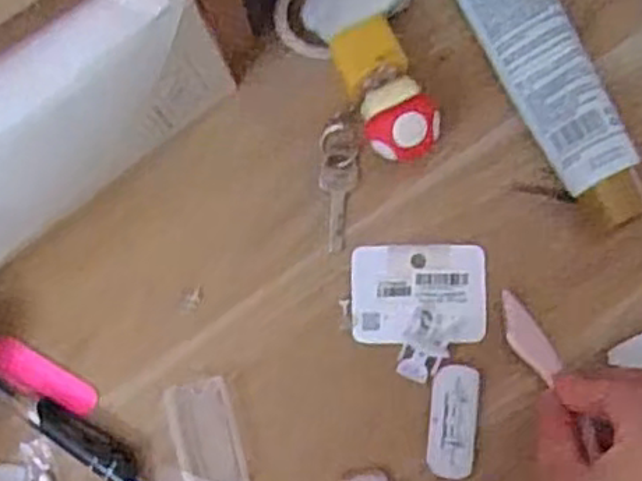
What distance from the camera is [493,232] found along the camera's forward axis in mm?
372

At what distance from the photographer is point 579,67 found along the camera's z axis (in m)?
0.350

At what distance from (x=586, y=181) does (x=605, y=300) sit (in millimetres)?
54

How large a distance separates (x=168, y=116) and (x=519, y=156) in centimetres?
14.7

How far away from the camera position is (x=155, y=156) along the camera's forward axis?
383mm

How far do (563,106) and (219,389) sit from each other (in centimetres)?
18.0

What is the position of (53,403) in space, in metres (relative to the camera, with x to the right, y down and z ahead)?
(-0.109, 0.067, 0.354)

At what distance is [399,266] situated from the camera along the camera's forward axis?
0.363 metres

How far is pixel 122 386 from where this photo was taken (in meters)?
0.359

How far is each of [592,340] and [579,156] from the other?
77mm

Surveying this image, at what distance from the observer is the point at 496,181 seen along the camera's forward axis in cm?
37.2

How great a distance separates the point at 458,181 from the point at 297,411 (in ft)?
0.389

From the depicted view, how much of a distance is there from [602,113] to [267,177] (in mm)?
140

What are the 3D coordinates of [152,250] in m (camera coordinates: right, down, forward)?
(-0.070, 0.004, 0.368)

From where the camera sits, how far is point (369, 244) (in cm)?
36.5

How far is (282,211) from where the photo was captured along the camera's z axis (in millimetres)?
372

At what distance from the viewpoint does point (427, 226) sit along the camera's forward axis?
37.2 cm

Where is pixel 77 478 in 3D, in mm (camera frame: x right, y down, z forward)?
(-99, 97, 352)
